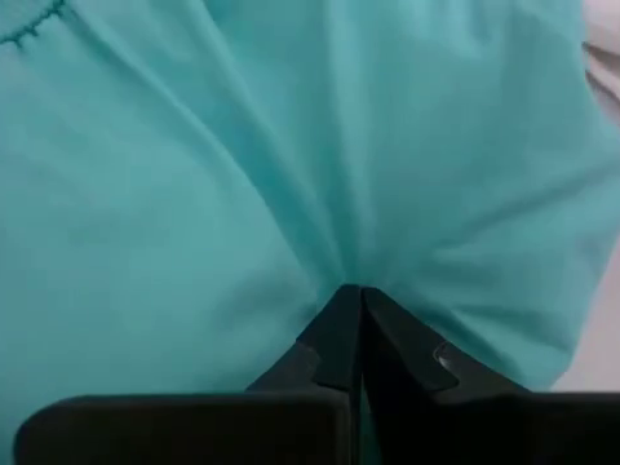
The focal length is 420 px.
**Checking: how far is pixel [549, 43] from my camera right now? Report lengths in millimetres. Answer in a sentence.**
The camera is separated from pixel [549, 43] by 150 mm.

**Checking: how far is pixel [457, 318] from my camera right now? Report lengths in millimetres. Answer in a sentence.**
The camera is separated from pixel [457, 318] by 118 mm.

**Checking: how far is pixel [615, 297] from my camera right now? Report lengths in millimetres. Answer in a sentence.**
The camera is separated from pixel [615, 297] by 132 mm.

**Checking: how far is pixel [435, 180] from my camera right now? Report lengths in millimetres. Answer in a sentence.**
The camera is separated from pixel [435, 180] by 137 mm.

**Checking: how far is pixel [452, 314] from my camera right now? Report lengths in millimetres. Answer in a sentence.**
The camera is separated from pixel [452, 314] by 118 mm.

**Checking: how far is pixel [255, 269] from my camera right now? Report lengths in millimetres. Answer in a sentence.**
The camera is separated from pixel [255, 269] by 128 mm.

